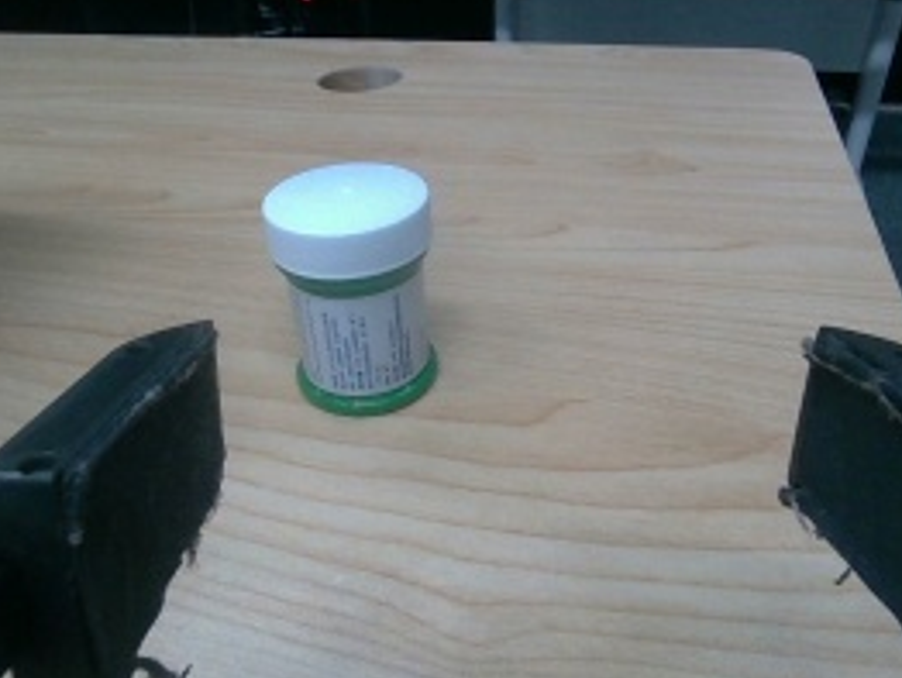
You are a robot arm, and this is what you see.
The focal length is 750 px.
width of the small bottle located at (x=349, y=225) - 0.032 m
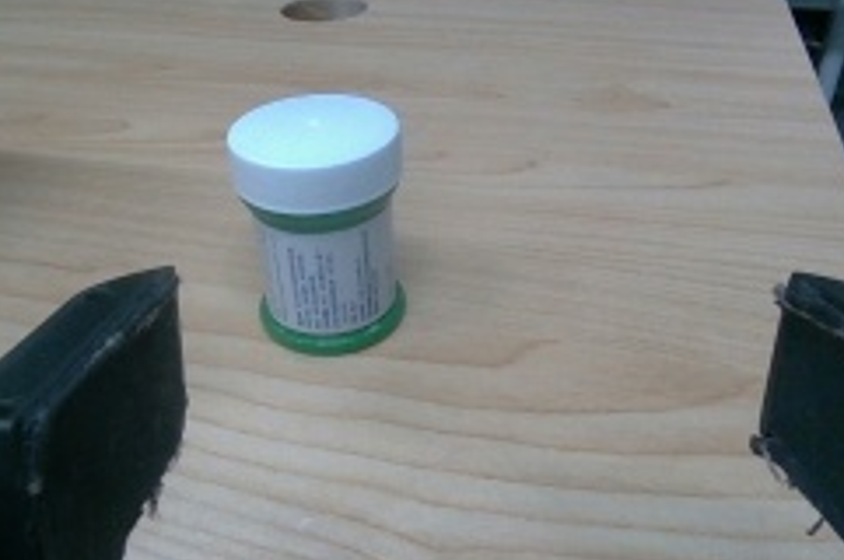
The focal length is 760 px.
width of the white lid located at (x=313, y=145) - 0.037 m
